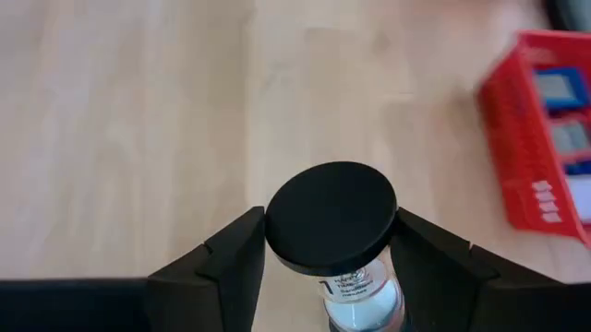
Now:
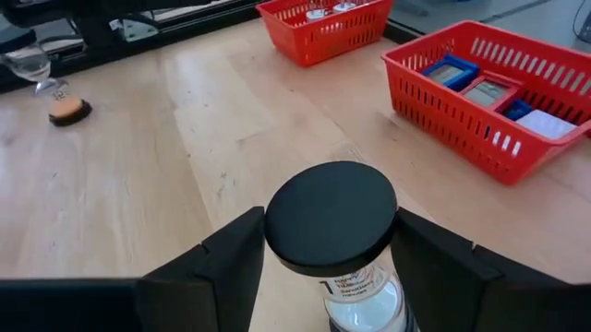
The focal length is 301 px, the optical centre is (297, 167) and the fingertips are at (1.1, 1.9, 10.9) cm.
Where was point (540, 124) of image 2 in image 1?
[585, 197]
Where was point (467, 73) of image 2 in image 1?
[574, 102]
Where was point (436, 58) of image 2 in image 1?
[563, 62]
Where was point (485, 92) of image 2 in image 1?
[570, 135]
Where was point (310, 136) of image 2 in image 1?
[382, 68]
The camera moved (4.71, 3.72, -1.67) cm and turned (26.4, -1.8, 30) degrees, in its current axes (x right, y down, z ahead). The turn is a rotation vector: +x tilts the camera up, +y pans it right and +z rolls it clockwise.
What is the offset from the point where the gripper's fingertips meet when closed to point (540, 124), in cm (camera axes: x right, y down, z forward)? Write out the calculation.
Same point in image 1: (585, 197)
Lens distortion: small
With the camera's turn undone = (585, 197) rotated by (-26.4, 1.8, -30) degrees = (625, 175)
Disparity in x = 625 - 540 = 85 px
Pixels from centre = 625 - 297 = 328 px
Depth = (focal length * move right - pixels from centre * move ahead) / disparity = (301 * 4.71 - 328 * (-1.67)) / 85 = (1417.71 - (-547.76)) / 85 = 1965.47 / 85 = 23.1 cm
Right of the camera ~ 18.9 cm
Down from the camera ~ -3.4 cm
From the fingertips = (right, down, depth) - fingertips = (18.9, -3.4, 23.1) - (1.1, 1.9, 10.9) = (17.8, -5.3, 12.2) cm
Would the fingertips close on that exact spot? no
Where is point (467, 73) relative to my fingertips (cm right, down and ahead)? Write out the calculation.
Same point in image 1: (574, 102)
Lens distortion: small
With the camera's turn undone = (574, 102) rotated by (-26.4, 1.8, -30) degrees = (533, 111)
Disparity in x = 533 - 467 = 66 px
Pixels from centre = 533 - 297 = 236 px
Depth = (focal length * move right - pixels from centre * move ahead) / disparity = (301 * 4.71 - 236 * (-1.67)) / 66 = (1417.71 - (-394.12)) / 66 = 1811.83 / 66 = 27.5 cm
Right of the camera ~ 15.8 cm
Down from the camera ~ -8.7 cm
From the fingertips = (right, down, depth) - fingertips = (15.8, -8.7, 27.5) - (1.1, 1.9, 10.9) = (14.7, -10.6, 16.6) cm
Would the fingertips close on that exact spot? no
